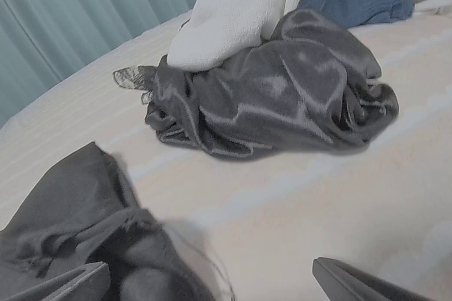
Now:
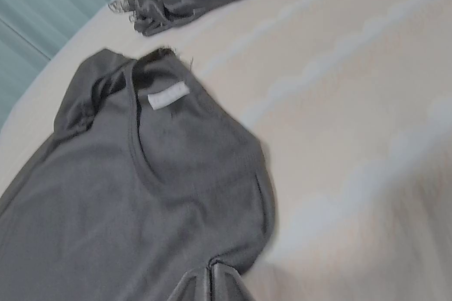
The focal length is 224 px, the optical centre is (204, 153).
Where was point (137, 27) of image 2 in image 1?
[149, 121]
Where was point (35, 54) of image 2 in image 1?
[46, 70]
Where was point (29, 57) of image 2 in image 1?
[39, 71]
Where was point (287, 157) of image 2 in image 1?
out of view
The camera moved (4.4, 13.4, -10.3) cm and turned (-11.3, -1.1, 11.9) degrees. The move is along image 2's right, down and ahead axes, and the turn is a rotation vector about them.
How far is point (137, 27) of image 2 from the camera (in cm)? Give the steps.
Match in image 1: (149, 121)
Lens distortion: too large to triangulate
Depth by eye ≈ 31.5 cm
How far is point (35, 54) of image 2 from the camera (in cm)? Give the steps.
Match in image 1: (46, 70)
Lens distortion: too large to triangulate
Depth by eye ≈ 132.2 cm
